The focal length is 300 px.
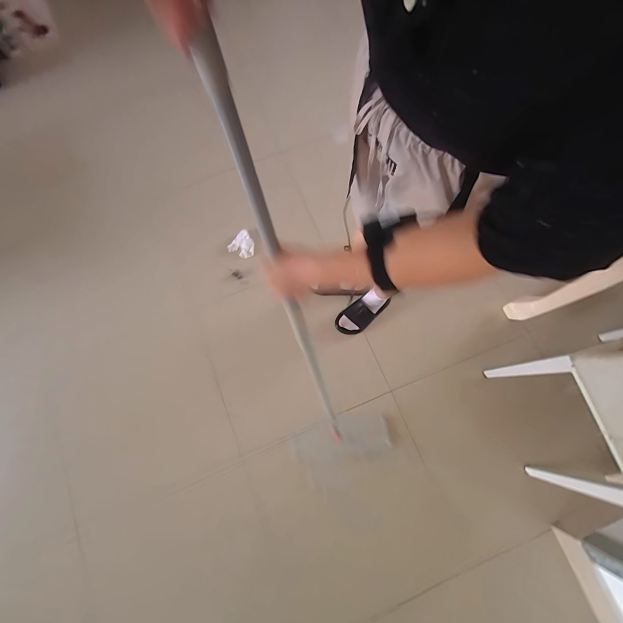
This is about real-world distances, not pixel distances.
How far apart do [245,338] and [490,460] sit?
0.99 meters

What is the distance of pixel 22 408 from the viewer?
1.35 m

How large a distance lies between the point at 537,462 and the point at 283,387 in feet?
3.00

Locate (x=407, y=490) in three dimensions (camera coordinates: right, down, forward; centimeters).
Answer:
(33.5, 62.1, 104.9)

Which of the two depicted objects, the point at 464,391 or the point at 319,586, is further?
the point at 464,391

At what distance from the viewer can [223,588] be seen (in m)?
0.93

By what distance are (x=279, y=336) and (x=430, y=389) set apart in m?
0.62

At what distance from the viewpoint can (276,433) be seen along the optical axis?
1091mm

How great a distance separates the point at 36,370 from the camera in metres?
1.46

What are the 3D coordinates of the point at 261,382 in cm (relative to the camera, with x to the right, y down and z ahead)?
(-19.3, 27.5, 117.0)

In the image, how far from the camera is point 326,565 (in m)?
0.94

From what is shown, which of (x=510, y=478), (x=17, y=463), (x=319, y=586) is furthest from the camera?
(x=17, y=463)

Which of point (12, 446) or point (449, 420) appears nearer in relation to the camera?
point (449, 420)

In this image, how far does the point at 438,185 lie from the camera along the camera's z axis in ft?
1.41

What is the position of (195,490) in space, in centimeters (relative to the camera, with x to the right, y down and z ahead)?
(-38.1, 58.8, 99.3)

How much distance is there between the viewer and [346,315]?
1.16 metres

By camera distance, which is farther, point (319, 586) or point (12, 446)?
point (12, 446)

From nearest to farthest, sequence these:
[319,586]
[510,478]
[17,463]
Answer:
[319,586]
[510,478]
[17,463]

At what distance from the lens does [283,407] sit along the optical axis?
1.14m

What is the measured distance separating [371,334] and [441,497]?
2.005 feet

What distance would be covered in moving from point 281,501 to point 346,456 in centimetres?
26.1

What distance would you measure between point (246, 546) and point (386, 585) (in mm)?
459

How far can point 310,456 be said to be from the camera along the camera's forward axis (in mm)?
1058
